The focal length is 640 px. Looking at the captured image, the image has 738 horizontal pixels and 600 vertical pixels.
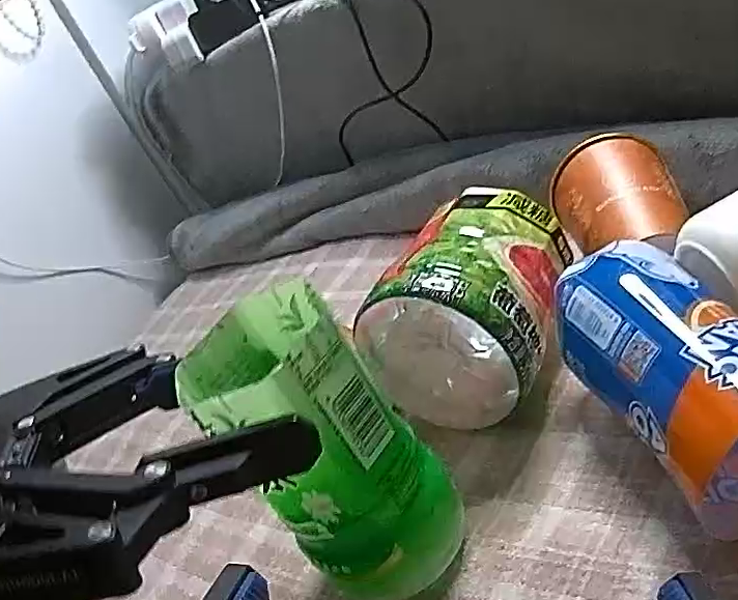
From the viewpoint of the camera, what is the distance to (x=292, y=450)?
0.177m

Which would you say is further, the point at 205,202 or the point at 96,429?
the point at 205,202

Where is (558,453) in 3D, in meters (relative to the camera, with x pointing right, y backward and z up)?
(0.079, -0.254, -0.063)

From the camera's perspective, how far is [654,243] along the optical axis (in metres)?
0.256

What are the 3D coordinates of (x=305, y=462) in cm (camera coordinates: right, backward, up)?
(-1.9, -17.9, -4.6)

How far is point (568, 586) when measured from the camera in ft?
0.658

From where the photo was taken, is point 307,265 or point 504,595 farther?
point 307,265

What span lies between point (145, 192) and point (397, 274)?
1.724 feet

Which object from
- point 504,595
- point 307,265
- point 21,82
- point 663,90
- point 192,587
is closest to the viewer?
point 504,595

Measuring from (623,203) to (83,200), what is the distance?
0.565 m

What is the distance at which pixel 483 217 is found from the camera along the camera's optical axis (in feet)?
0.952

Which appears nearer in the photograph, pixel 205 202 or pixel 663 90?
pixel 663 90

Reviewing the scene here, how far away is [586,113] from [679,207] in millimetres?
141

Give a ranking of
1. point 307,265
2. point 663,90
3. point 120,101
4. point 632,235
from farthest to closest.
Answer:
point 120,101
point 307,265
point 663,90
point 632,235

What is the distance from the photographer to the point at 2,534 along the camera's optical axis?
0.143 meters

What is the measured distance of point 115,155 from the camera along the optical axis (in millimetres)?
673

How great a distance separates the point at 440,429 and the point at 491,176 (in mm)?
189

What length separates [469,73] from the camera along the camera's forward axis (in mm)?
419

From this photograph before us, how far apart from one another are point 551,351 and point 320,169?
1.081 feet

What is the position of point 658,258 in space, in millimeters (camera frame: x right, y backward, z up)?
(109, -227, 19)

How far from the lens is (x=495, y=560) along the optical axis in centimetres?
22.5

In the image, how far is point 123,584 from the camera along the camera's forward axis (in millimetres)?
138

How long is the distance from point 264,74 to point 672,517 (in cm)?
46.4
